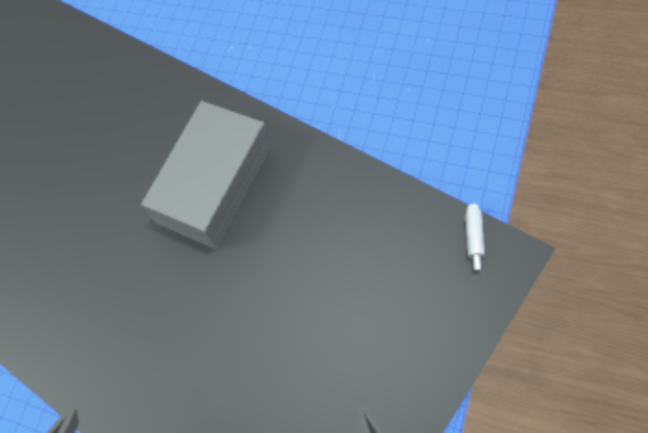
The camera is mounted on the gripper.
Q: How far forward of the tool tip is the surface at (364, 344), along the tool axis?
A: 196 mm
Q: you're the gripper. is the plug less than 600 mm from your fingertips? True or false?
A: true
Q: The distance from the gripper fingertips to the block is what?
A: 268 mm
